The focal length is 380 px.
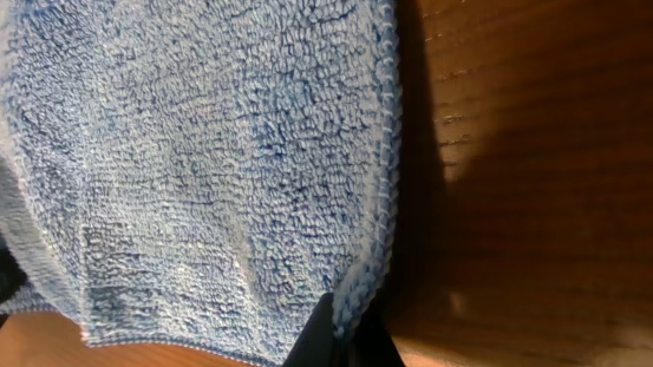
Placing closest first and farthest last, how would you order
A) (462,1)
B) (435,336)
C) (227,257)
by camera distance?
(462,1) < (435,336) < (227,257)

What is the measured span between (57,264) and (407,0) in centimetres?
19.4

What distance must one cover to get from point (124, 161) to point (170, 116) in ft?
0.101

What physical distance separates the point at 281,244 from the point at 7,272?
198 millimetres

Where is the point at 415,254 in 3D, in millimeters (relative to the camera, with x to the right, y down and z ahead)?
(18, 15, 78)

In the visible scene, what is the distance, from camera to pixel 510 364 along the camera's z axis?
2.95 inches

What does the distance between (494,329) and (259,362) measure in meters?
0.075

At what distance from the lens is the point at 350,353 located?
68mm

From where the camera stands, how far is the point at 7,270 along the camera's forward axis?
0.690 ft

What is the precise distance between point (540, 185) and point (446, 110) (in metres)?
0.020

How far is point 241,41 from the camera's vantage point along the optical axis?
0.088 meters

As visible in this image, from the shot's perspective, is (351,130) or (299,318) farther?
(299,318)

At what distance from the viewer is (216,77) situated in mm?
95

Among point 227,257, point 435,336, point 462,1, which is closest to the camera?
point 462,1

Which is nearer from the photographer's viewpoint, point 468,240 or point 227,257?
point 468,240

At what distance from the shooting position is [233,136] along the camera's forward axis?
97mm

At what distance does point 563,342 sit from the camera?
6.8 centimetres

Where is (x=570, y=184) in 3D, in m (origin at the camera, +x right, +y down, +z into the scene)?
(0.039, 0.000, 0.060)

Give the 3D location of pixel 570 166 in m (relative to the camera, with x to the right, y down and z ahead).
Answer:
(0.039, -0.003, 0.059)

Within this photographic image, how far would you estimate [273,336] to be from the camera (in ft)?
0.358

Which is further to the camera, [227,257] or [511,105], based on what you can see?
[227,257]

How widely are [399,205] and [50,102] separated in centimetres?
13.7

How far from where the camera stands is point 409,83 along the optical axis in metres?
0.067
